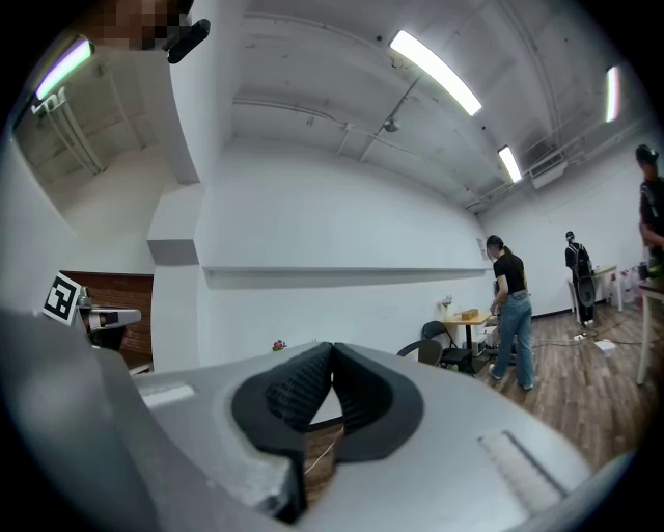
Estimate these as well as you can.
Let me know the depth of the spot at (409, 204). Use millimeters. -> 2155mm
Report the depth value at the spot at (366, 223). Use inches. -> 66.5in
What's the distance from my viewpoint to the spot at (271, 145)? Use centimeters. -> 154.4cm
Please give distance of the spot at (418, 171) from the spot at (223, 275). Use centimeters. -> 317.6cm
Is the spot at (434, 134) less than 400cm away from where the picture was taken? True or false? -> true
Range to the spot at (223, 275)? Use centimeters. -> 116.0cm
